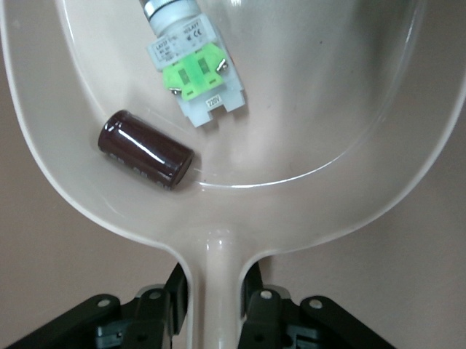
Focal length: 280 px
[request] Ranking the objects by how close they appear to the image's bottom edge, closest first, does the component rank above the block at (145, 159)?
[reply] no
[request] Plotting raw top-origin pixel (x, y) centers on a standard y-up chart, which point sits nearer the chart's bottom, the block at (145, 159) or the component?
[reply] the component
